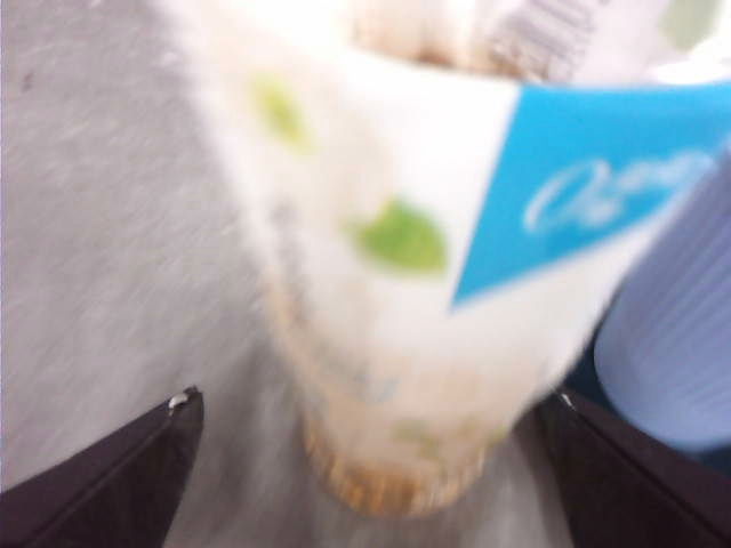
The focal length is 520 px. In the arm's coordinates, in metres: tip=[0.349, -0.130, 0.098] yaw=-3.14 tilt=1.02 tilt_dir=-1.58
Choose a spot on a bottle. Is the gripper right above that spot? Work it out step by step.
Bottle: at (400, 287)
Where the gripper would land: (378, 399)
Error right in the picture ≈ 0.002 m
Error up in the picture ≈ -0.011 m (as if seen from straight overhead; perspective puts the point's pixel above the landing spot)
Picture right, in the arm's axes = (cos(yaw), sin(yaw)) = (cos(-3.14), sin(-3.14)) = (-1.000, -0.002)
Picture up, in the arm's axes = (-sin(yaw), cos(yaw)) = (0.002, -1.000)
Move = error right × picture right + error up × picture up = 0.002 × (-1.000, -0.002) + (-0.011) × (0.002, -1.000) = (-0.002, 0.011) m
Goal = tip + move = (0.349, -0.130) + (-0.002, 0.011) = (0.347, -0.119) m
Length of the move = √((-0.002)² + 0.011²) = 0.011 m
Lined up (within 0.02 m)? 0.011 < 0.02, so yes
